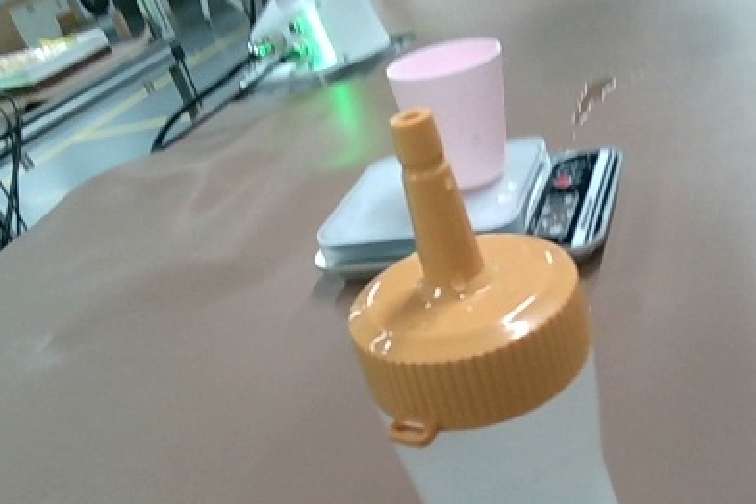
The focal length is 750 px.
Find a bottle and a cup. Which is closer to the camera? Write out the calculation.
Bottle: at (470, 337), depth ≈ 14.7 cm
Cup: at (449, 77), depth ≈ 45.8 cm
Compare the depths: 14.7 < 45.8
Answer: bottle
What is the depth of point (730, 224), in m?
0.465
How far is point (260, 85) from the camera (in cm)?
108.0
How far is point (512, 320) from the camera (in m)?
0.148
